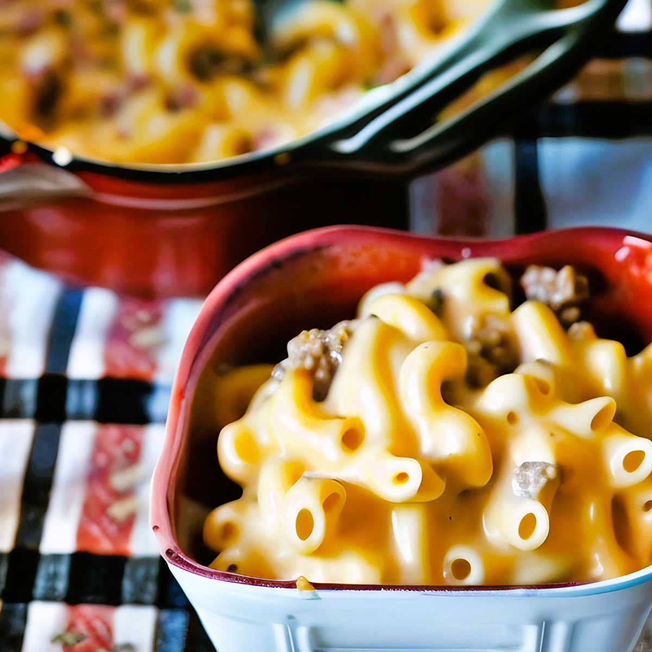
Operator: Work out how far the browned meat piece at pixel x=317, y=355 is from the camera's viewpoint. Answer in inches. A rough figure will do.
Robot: 11 inches
